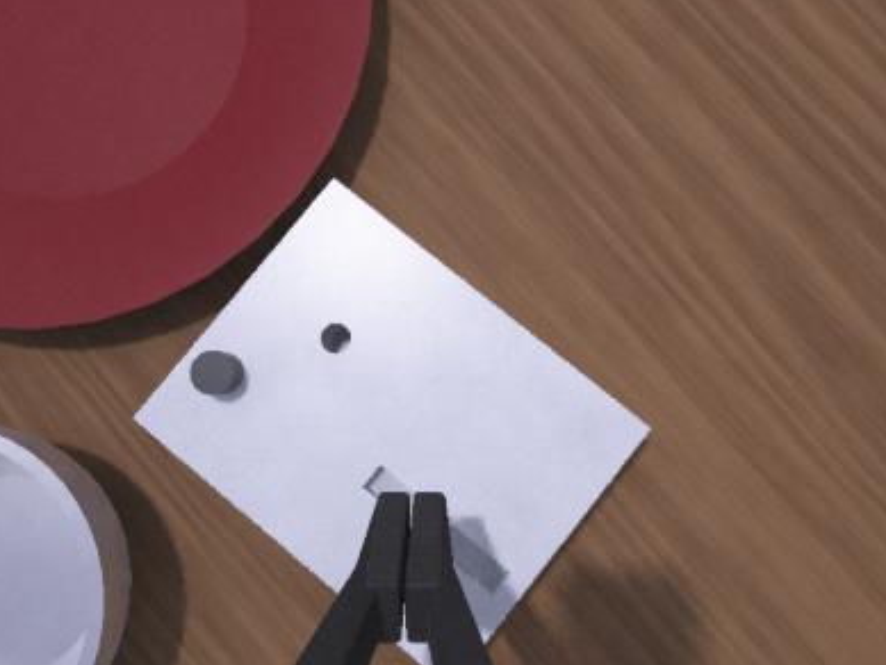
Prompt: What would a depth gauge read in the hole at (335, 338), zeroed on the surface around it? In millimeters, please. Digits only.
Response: 14

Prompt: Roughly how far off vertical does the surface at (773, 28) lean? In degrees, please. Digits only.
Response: 90

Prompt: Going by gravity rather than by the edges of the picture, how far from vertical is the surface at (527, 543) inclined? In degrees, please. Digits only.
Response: 90

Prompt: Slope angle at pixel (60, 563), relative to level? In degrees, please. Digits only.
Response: 0

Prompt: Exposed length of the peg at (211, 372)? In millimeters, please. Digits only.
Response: 8

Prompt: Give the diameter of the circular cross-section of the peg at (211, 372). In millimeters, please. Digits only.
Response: 13

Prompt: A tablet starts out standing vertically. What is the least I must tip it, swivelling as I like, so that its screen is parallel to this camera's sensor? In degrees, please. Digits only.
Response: 84

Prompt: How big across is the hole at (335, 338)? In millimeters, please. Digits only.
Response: 10

